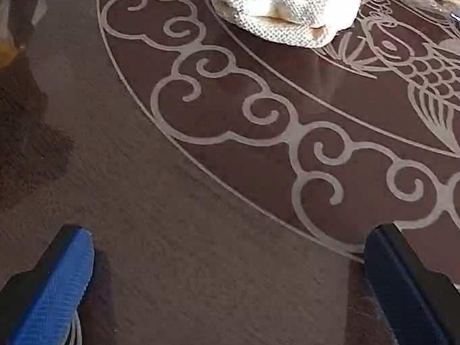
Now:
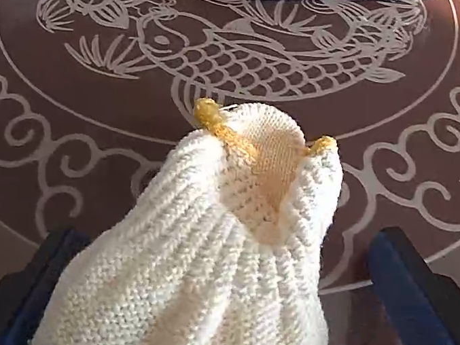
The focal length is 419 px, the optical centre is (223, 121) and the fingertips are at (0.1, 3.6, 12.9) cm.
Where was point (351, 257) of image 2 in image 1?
out of view
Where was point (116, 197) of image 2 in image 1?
[374, 190]
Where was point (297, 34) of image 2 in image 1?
out of view
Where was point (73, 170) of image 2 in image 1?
[327, 157]
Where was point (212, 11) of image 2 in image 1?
[425, 26]
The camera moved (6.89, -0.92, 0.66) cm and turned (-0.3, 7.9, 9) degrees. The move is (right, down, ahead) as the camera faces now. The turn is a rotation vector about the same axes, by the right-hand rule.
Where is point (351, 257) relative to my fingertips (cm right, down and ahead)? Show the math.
In image 1: out of view, so can't triangulate
Depth ≈ 11.8 cm
Right of the camera ≈ 3.9 cm
Down from the camera ≈ 4.1 cm
From the fingertips = (right, down, depth) − fingertips = (3.9, 4.1, 11.8) − (0.1, 3.6, 12.9) = (3.8, 0.5, -1.1) cm
Between the fingers? maybe
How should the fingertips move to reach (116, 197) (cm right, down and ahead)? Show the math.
In image 1: (374, 190)
Lens distortion: significant, but it mostly cancels in the depth
Without the rotation = (374, 190) rotated by (0.3, -7.9, -9) degrees = (320, 166)
Disparity in x = 320 − 116 = 204 px
Pixels from centre = 320 − 223 = 97 px
Depth = (focal length × move right − pixels from centre × move ahead) / disparity = (419 × 6.89 − 97 × 0.66) / 204 = (2886.91 − 64.02) / 204 = 2822.89 / 204 = 13.8 cm
Right of the camera ≈ -3.7 cm
Down from the camera ≈ 2.6 cm
From the fingertips = (right, down, depth) − fingertips = (-3.7, 2.6, 13.8) − (0.1, 3.6, 12.9) = (-3.8, -1.0, 0.9) cm
Between the fingers? maybe
